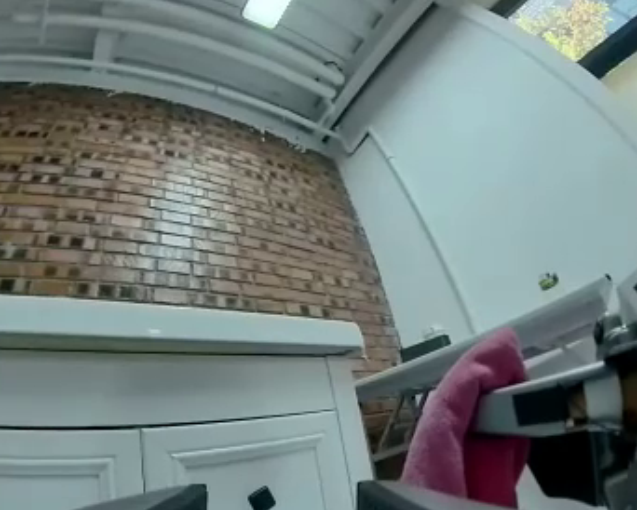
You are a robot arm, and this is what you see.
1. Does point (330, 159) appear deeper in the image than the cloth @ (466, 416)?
yes
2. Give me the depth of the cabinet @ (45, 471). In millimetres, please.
147mm, roughly.
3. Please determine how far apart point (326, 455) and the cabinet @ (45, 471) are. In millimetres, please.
Somewhere around 365mm.
